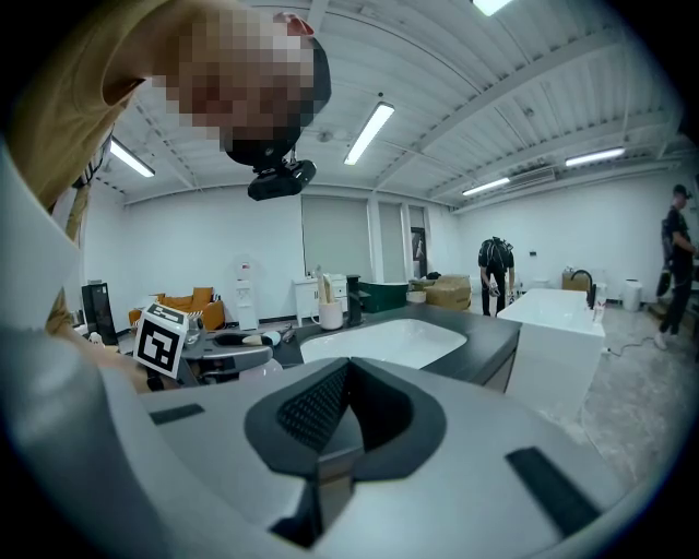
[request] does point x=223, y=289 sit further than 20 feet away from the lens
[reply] no
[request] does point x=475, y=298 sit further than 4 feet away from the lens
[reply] yes
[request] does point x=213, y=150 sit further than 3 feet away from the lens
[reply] yes
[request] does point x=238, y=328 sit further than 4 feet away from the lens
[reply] yes
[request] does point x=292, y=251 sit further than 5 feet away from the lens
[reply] yes
